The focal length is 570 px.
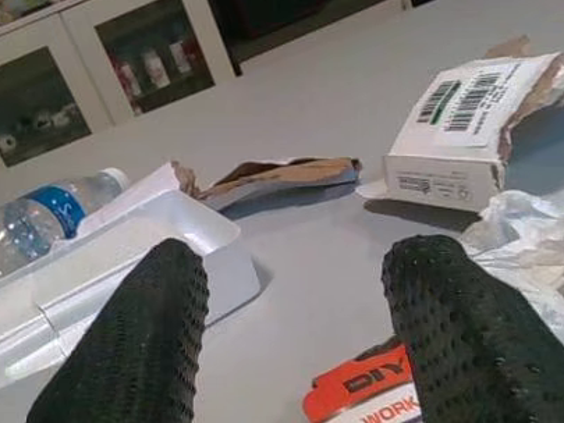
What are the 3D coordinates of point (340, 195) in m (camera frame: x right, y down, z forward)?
(0.033, -0.009, 0.330)

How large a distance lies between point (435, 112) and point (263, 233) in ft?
0.375

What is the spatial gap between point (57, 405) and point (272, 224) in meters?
0.268

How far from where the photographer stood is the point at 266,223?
1.093 feet

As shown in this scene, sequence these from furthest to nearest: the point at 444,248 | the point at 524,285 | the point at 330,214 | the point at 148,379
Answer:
the point at 330,214 → the point at 524,285 → the point at 444,248 → the point at 148,379

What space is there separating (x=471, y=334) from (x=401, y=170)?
20.4 centimetres

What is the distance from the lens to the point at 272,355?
0.227 m

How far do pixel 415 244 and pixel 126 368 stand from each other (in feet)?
0.173

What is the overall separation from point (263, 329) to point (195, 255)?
0.496ft

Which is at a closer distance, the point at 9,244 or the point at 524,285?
the point at 524,285

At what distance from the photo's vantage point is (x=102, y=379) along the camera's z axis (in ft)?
0.208

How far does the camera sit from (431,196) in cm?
26.2

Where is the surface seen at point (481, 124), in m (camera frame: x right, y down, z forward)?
(0.085, -0.037, 0.245)

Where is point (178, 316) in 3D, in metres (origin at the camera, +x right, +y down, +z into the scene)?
(-0.015, 0.015, 0.079)

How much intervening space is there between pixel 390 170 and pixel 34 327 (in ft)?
0.602

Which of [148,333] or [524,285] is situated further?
[524,285]

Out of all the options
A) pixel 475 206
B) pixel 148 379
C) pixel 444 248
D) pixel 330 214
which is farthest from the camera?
pixel 330 214

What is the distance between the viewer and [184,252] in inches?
3.81

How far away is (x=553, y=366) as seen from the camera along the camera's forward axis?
2.58 inches

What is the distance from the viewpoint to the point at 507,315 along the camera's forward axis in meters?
0.072

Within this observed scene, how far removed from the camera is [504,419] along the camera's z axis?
6.4 centimetres

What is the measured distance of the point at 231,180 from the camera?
0.365 metres

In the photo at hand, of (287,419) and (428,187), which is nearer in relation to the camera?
(287,419)
